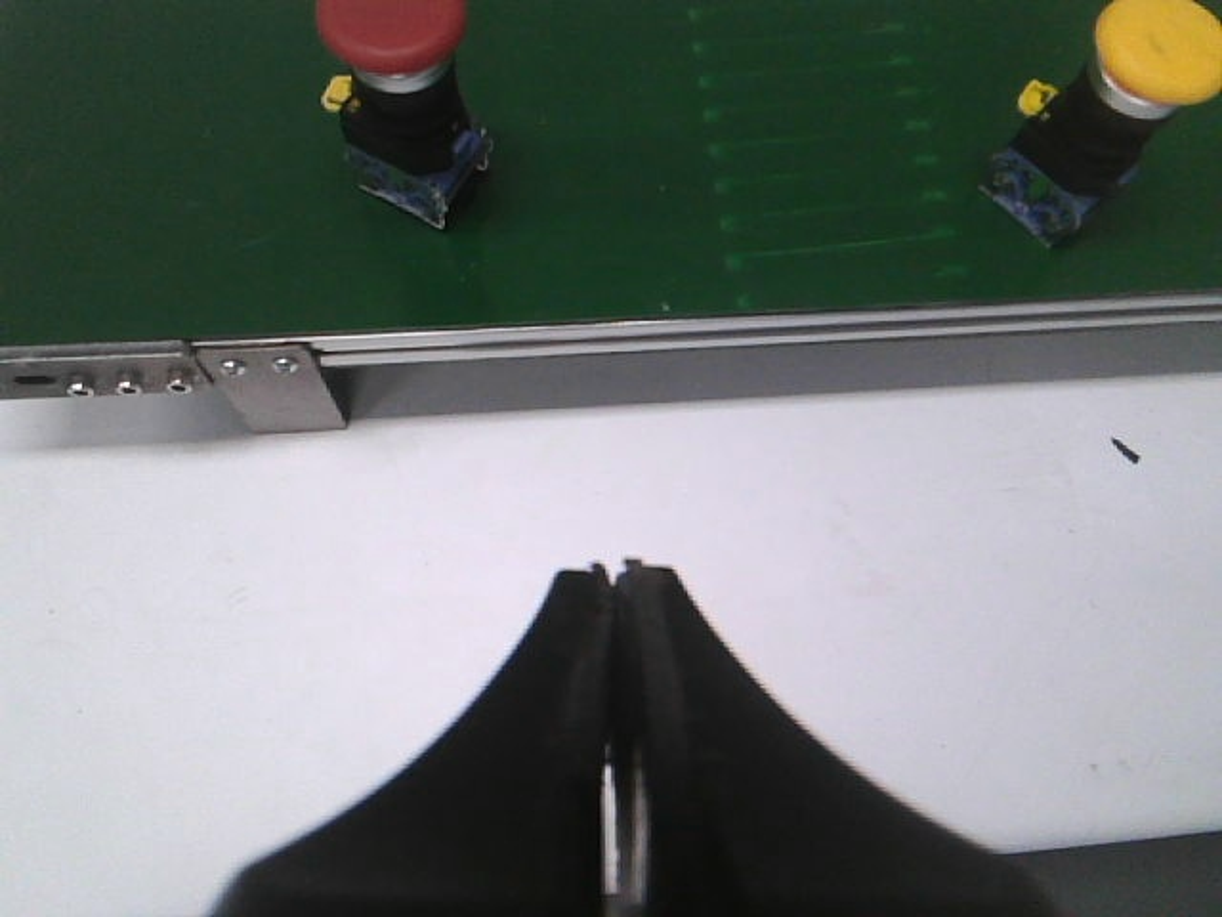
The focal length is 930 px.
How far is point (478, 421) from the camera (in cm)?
35.5
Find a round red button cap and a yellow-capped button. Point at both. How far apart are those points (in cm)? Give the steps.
Round red button cap: pixel (384, 37), depth ~ 24.2 cm
Yellow-capped button: pixel (1159, 46), depth ~ 25.4 cm
Gap in the image plane ~ 20.6 cm
Depth gap = 25.4 - 24.2 = 1.2 cm
Straight-line distance = sqrt(gap in the image plane**2 + depth gap**2) = sqrt(20.6**2 + 1.2**2) = 20.6 cm
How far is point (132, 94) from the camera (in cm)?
31.5
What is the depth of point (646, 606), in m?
0.107
